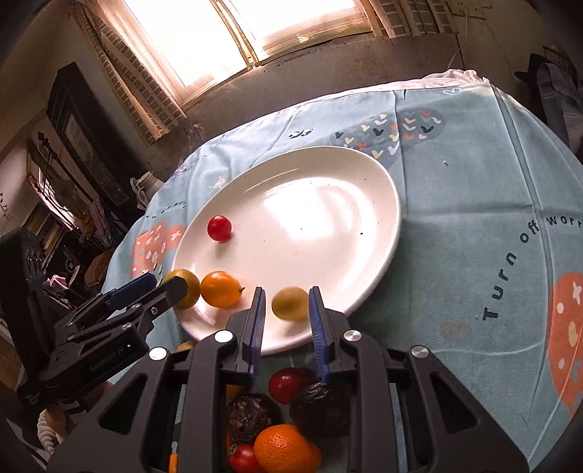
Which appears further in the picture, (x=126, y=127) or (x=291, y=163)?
(x=126, y=127)

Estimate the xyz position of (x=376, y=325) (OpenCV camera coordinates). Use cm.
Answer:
(6.1, 6.1, 14.0)

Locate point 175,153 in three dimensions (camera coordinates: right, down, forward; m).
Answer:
(-0.722, -0.533, 1.219)

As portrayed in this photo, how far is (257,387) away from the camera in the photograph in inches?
5.80

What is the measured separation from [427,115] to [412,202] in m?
0.164

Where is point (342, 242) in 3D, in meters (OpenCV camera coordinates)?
(0.048, 0.005, 0.195)

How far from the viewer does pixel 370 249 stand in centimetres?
17.1

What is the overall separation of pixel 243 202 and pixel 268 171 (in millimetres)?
55

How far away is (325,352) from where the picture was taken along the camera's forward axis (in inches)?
2.89

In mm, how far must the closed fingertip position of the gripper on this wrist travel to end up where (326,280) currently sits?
58

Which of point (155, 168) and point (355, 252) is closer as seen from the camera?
point (355, 252)

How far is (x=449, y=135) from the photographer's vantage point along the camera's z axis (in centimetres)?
19.9

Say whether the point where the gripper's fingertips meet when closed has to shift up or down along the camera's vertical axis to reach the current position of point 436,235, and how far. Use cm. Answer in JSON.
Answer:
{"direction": "up", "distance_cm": 3.8}

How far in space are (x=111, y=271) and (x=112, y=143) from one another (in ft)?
4.383

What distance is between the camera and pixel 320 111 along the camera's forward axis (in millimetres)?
420

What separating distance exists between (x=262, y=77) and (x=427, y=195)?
38.57 inches

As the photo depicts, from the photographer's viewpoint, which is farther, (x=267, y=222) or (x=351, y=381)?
(x=267, y=222)

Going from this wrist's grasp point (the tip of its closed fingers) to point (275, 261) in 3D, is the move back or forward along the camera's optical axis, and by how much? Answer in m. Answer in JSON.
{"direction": "forward", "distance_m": 0.088}

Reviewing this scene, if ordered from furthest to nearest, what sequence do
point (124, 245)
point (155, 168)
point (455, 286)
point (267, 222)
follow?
point (155, 168) → point (124, 245) → point (267, 222) → point (455, 286)

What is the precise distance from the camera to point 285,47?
2.270ft

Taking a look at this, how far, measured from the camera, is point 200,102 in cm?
96.0

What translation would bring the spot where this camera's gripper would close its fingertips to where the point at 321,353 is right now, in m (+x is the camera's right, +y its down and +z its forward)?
(0.011, 0.008, -0.053)

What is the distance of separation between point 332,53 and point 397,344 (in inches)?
39.95

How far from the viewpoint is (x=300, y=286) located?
186 mm

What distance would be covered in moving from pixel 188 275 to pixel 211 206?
144 mm

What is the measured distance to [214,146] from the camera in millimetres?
592

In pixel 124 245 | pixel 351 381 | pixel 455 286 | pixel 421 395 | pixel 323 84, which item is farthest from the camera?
pixel 323 84
